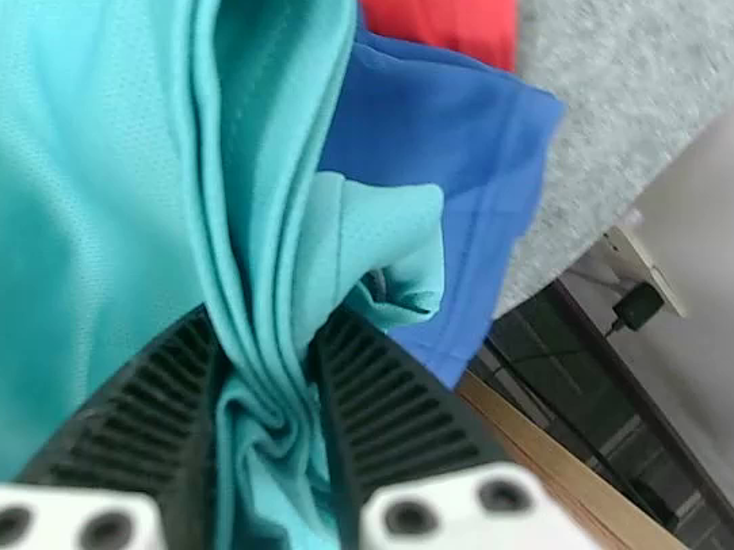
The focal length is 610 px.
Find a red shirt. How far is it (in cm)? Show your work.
Position in the image: (440, 10)
Endpoints: (364, 19), (516, 19)
Apparent span = 516 - 364 = 152 px
Physical span ≈ 6.0 cm
Depth = focal length * physical span / apparent span = 610 * 6.0 / 152 = 24.1 cm
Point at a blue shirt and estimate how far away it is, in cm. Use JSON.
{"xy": [451, 157], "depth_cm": 23.9}
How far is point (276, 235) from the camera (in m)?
0.10
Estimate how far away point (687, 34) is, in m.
0.29
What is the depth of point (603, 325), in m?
1.18
